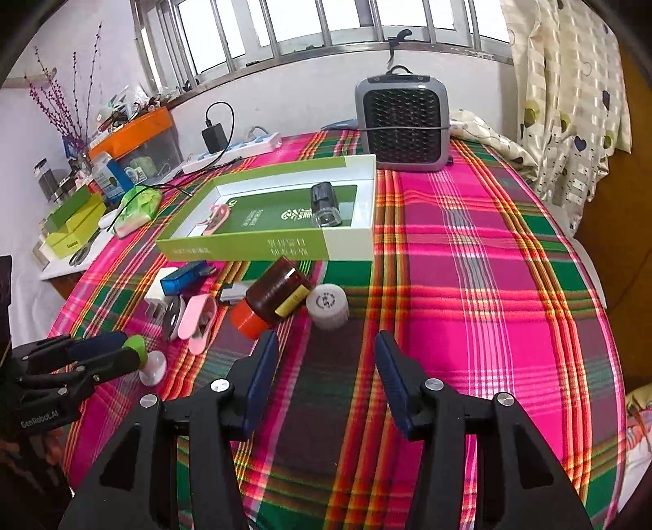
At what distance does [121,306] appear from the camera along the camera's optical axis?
9.02 inches

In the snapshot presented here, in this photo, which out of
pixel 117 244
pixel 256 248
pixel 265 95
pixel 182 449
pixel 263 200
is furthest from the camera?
pixel 265 95

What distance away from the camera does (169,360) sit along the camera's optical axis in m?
0.17

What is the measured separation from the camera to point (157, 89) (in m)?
0.47

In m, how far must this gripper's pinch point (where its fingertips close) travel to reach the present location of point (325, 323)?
0.03

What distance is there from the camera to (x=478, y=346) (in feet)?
0.44

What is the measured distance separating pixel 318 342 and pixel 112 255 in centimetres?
42.6

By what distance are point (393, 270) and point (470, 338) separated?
0.08 m

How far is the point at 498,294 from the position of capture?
0.15 m

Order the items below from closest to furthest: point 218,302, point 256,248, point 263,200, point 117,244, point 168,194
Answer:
point 218,302, point 256,248, point 263,200, point 117,244, point 168,194

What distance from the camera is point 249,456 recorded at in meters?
0.11

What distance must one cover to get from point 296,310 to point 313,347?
3.4 centimetres

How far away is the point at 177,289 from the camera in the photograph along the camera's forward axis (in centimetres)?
18.5

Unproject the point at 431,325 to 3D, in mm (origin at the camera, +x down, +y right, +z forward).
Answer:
(34, 70, 152)

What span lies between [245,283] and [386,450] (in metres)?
0.16

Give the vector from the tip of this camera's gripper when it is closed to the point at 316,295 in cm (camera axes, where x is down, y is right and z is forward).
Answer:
(-2.2, -0.6, 3.5)

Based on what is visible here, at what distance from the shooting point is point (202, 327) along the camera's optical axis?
0.582ft

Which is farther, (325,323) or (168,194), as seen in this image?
(168,194)

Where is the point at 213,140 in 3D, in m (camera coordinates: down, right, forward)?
(-0.307, -0.256, 0.480)

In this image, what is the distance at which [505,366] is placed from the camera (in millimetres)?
118

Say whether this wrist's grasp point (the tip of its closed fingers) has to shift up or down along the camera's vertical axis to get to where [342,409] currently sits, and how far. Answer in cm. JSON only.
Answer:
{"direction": "down", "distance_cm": 4.0}

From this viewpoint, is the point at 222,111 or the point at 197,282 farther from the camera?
the point at 222,111

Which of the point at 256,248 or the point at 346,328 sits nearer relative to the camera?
the point at 346,328

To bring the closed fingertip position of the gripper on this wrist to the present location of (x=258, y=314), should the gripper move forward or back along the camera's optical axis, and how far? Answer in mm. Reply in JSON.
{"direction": "forward", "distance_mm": 26}

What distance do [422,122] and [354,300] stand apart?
227 mm

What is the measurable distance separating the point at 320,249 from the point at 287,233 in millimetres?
30

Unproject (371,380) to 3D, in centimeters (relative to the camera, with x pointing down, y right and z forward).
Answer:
(6.3, 2.7, 13.6)
